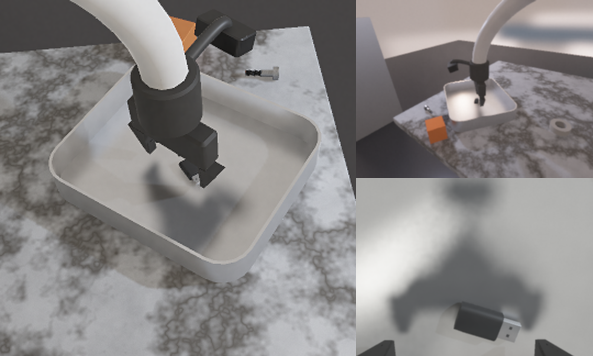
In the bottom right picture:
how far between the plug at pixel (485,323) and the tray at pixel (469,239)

5.0 cm.

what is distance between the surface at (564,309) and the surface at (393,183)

12.4 cm.

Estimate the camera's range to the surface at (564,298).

16.4 cm.

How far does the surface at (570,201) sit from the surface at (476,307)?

7.9 cm.

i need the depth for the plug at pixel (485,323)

15.7 cm.

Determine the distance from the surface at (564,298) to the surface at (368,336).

12.5 cm.

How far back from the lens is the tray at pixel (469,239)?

15.3 cm.

